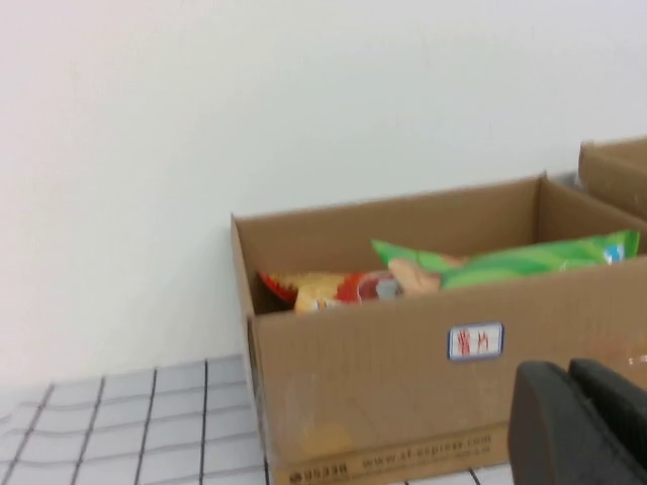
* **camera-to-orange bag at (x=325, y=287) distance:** 0.500 m
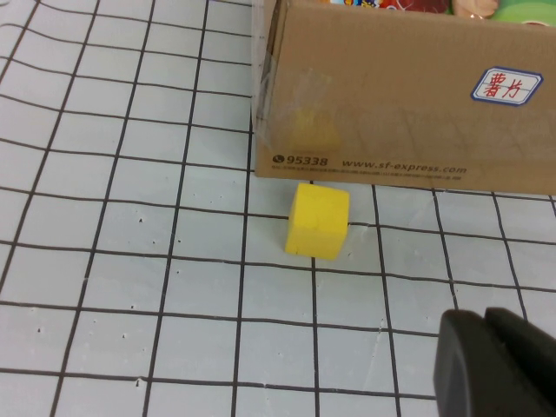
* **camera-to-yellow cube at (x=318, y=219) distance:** 0.341 m
